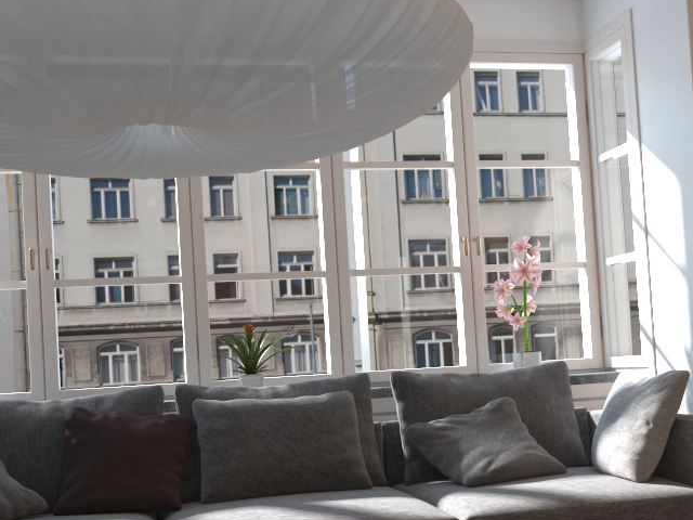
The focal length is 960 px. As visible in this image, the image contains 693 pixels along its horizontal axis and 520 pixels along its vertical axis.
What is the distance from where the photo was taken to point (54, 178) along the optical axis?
6006 cm

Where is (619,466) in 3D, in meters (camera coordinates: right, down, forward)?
(1.02, 0.77, 3.53)

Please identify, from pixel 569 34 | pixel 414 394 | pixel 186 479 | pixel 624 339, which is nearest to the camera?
pixel 186 479

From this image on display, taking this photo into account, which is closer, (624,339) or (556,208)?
(624,339)

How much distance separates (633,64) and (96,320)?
57314 mm

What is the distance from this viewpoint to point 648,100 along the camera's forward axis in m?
4.48

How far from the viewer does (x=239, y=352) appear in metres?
4.39

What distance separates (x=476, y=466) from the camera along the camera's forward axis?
3606 millimetres

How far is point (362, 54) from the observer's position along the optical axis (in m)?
1.84

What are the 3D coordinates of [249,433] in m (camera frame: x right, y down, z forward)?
(-0.37, 0.67, 3.67)

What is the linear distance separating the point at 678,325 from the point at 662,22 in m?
1.36

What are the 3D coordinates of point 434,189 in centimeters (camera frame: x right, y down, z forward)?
(508, -405, 5537)

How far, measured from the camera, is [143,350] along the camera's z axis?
2317 inches

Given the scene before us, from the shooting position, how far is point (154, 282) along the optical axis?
4484mm

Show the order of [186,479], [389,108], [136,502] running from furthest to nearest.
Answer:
[186,479] > [136,502] > [389,108]

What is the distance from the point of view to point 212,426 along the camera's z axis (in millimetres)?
3678

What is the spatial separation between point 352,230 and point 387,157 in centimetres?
510

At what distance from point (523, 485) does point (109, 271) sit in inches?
2287

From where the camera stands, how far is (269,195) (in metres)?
59.2

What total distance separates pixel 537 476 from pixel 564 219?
2017 inches

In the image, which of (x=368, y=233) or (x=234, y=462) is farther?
(x=368, y=233)

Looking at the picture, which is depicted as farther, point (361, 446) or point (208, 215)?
point (208, 215)

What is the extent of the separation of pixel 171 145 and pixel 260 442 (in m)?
1.65
